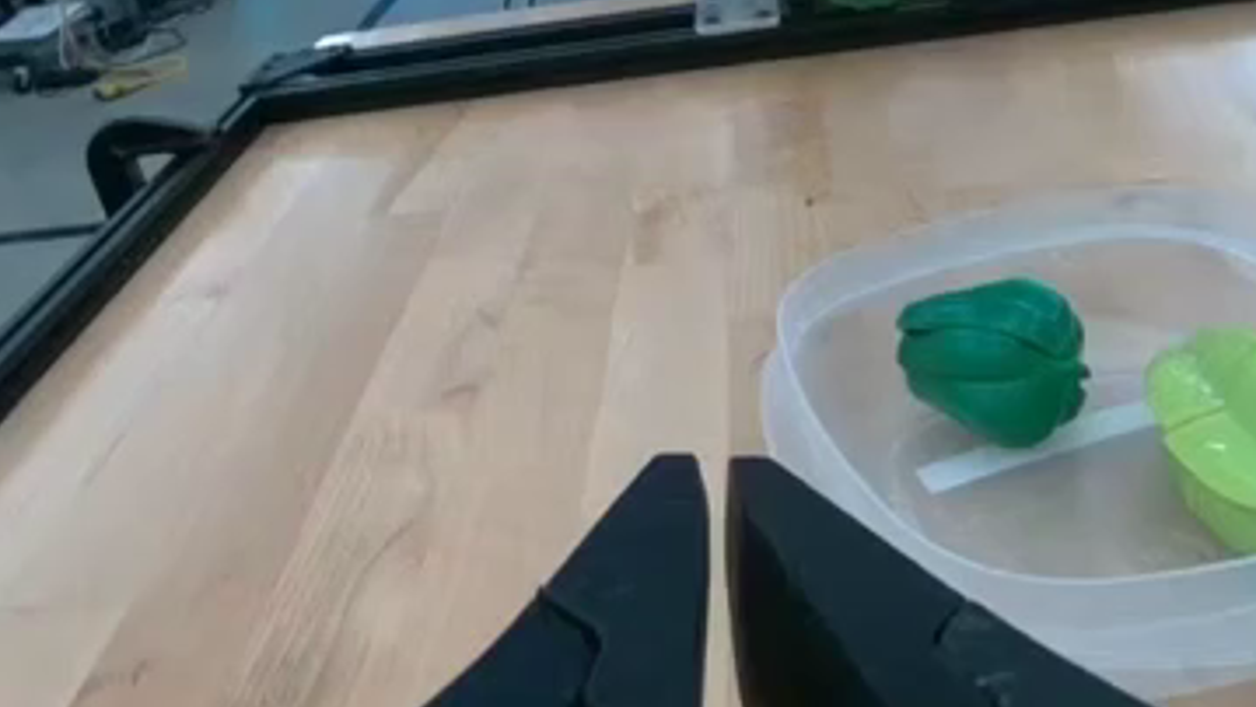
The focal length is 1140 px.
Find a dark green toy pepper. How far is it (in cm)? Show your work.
Pixel: (995, 337)
Endpoints: (900, 364), (1082, 364)
Span in pixels = 1082 - 900 = 182 px
Actual span: about 5.3 cm
Distance from the camera = focal length * actual span / span in pixels = 1140 * 5.3 / 182 = 33.2 cm
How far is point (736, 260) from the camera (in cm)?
48.2
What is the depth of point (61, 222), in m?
2.573
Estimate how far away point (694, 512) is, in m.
0.093
